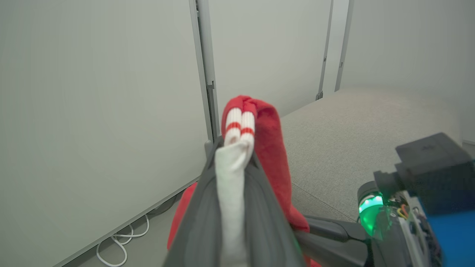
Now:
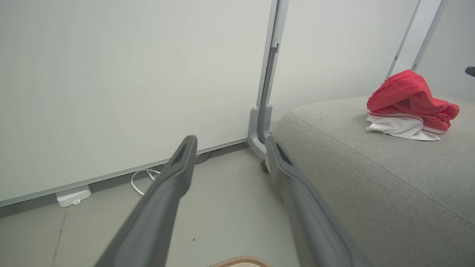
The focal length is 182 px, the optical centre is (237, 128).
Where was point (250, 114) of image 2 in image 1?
[205, 148]
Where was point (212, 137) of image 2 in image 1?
[172, 182]
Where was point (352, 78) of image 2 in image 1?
[292, 87]
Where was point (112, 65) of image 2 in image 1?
[42, 152]
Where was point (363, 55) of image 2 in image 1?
[295, 66]
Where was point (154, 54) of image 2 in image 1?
[86, 128]
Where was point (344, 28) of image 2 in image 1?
[271, 50]
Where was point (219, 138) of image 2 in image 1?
[180, 180]
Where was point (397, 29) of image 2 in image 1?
[319, 36]
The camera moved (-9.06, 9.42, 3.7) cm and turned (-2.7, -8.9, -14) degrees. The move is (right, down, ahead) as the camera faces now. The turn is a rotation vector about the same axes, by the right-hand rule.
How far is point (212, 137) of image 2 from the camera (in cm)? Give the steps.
Match in image 1: (172, 182)
Lens distortion: small
Corrected for the turn = (172, 182) rotated by (2.7, 8.9, 14) degrees = (193, 158)
Disparity in y = 158 − 137 = 21 px
Pixels from centre = 158 − 128 = 30 px
Depth = (focal length × move down − pixels from centre × move ahead) ÷ disparity = (182 × 9.42 − 30 × 3.7) ÷ 21 = (1714.44 − 111) ÷ 21 = 1603.44 ÷ 21 = 76.4 cm
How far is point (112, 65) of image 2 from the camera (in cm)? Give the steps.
Match in image 1: (42, 152)
Lens distortion: too large to triangulate
Estimated depth ≈ 47.1 cm
